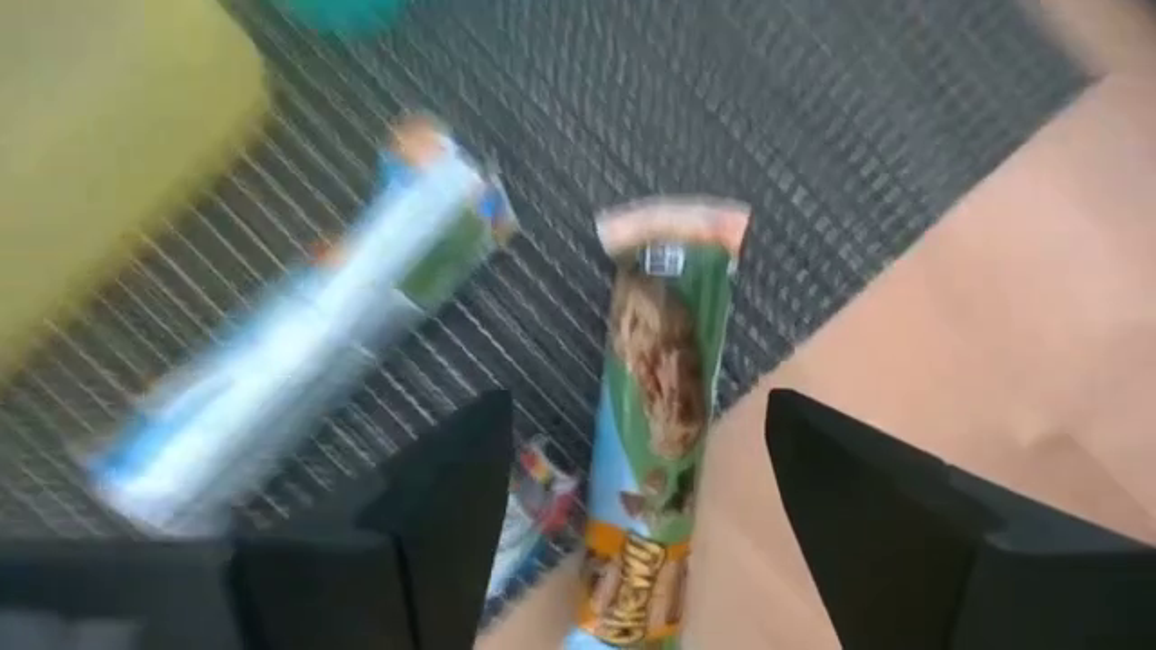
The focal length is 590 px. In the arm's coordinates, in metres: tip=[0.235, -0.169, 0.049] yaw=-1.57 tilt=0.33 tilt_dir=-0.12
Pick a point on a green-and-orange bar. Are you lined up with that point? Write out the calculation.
Green-and-orange bar: pixel (660, 407)
Where the gripper would land: (607, 385)
Offset right in the picture ≈ 0.014 m
Offset up in the picture ≈ -0.005 m
Picture right, in the arm's axes = (cos(yaw), sin(yaw)) = (cos(-1.57), sin(-1.57)) = (0.001, -1.000)
Picture up, in the arm's axes = (-sin(yaw), cos(yaw)) = (1.000, 0.001)
Move = offset right × picture right + offset up × picture up = 0.014 × (0.001, -1.000) + (-0.005) × (1.000, 0.001) = (-0.005, -0.014) m
New position = tip + move = (0.235, -0.169) + (-0.005, -0.014) = (0.230, -0.183) m
Length of the move = √((-0.005)² + (-0.014)²) = 0.015 m
Lined up (within 0.02 m)? 0.015 < 0.02, so yes
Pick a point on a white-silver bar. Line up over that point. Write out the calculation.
White-silver bar: pixel (309, 369)
Where the gripper would land: (607, 385)
Offset right in the picture ≈ -0.079 m
Offset up in the picture ≈ 0.005 m
Picture right, in the arm's axes = (cos(yaw), sin(yaw)) = (cos(-1.57), sin(-1.57)) = (0.001, -1.000)
Picture up, in the arm's axes = (-sin(yaw), cos(yaw)) = (1.000, 0.001)
Move = offset right × picture right + offset up × picture up = -0.079 × (0.001, -1.000) + 0.005 × (1.000, 0.001) = (0.005, 0.079) m
New position = tip + move = (0.235, -0.169) + (0.005, 0.079) = (0.240, -0.090) m
Length of the move = √(0.005² + 0.079²) = 0.079 m
Lined up before the move (within 0.02 m)? 0.079 ≥ 0.02, so no
